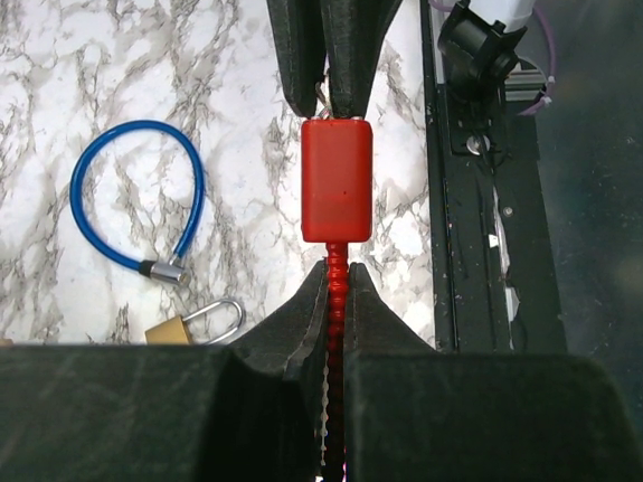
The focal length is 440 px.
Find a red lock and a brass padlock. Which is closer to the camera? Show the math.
Red lock: pixel (337, 147), depth ≈ 10.7 cm
Brass padlock: pixel (172, 331), depth ≈ 51.2 cm
Depths: 10.7 < 51.2
Closer to the camera: red lock
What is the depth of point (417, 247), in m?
0.545
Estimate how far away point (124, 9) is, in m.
0.683
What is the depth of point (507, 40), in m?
0.463
